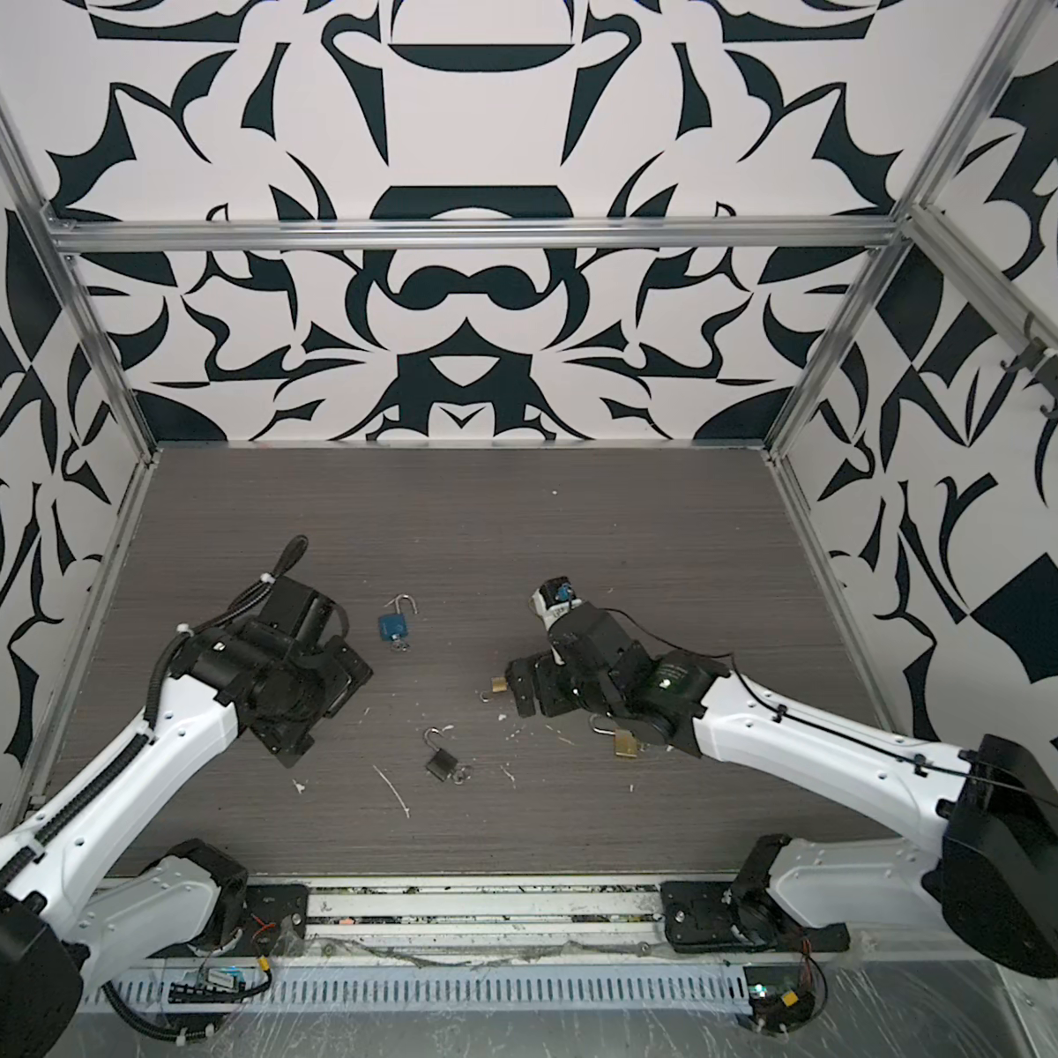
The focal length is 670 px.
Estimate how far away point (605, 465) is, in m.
1.239
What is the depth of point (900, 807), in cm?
45.6
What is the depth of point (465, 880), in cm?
78.7
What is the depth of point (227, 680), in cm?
54.0
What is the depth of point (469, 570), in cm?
107.4
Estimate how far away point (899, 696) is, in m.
0.969
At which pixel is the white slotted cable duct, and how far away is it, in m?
(142, 993), 0.713 m
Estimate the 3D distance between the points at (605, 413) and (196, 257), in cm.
74.2
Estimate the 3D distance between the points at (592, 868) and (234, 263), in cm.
96.2
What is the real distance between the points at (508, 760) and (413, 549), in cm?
37.2
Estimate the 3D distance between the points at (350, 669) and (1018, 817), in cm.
57.1
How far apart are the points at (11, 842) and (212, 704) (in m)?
0.149
